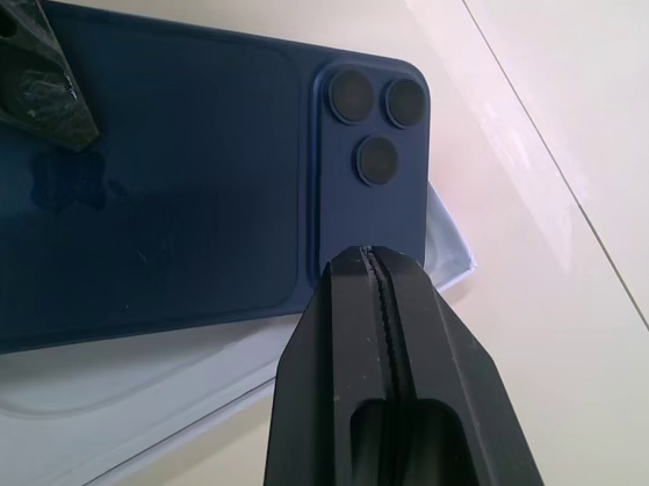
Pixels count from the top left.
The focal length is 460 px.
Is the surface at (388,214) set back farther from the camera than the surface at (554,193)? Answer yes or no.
No.
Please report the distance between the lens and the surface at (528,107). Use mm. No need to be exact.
Approx. 247 millimetres.
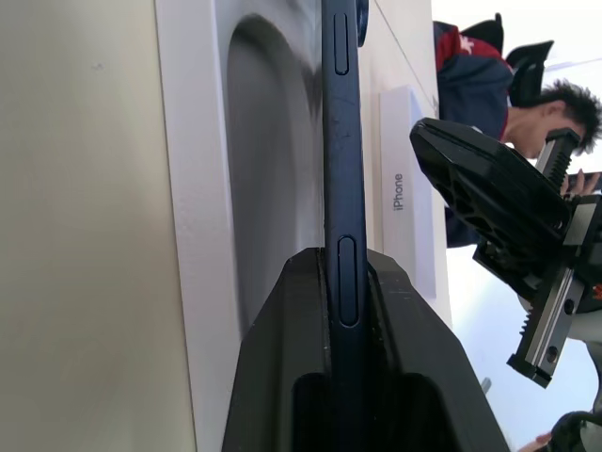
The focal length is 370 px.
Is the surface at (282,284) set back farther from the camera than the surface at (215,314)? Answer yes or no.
No.
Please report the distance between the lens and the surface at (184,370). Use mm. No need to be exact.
Approx. 103 millimetres.
